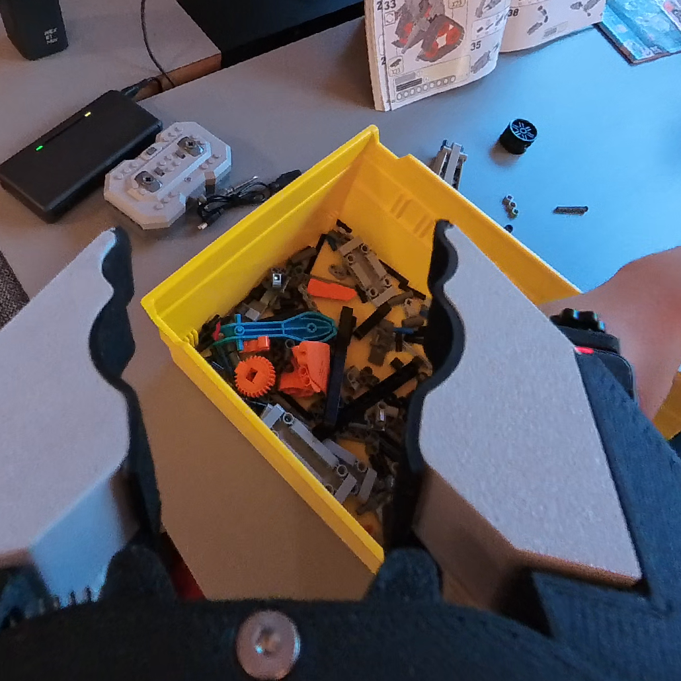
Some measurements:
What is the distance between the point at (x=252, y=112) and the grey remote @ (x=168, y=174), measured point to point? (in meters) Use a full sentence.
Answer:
The Euclidean distance from the point at (x=252, y=112) to the grey remote @ (x=168, y=174) measures 0.136 m.
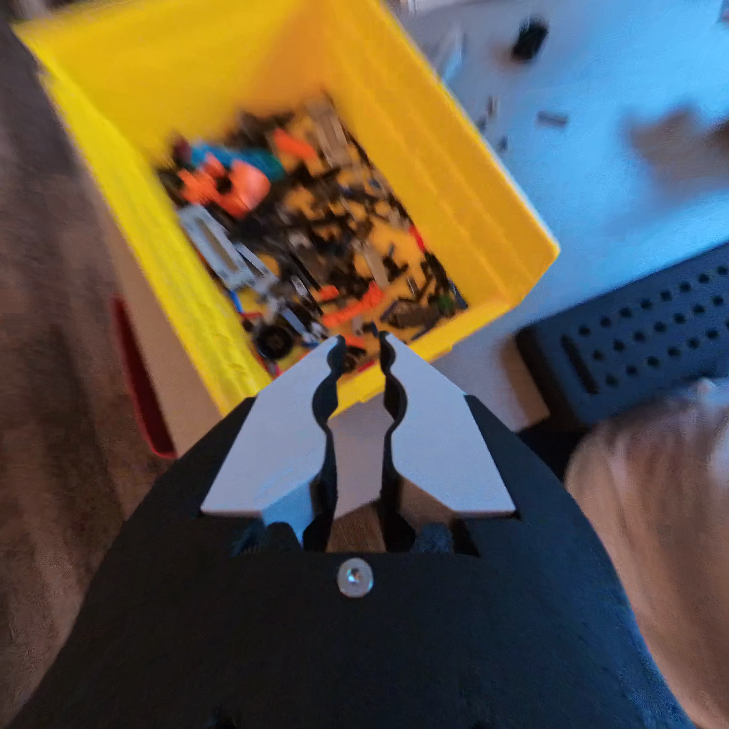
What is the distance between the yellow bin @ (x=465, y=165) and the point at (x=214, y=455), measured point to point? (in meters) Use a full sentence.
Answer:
The Euclidean distance from the yellow bin @ (x=465, y=165) to the point at (x=214, y=455) measures 0.232 m.
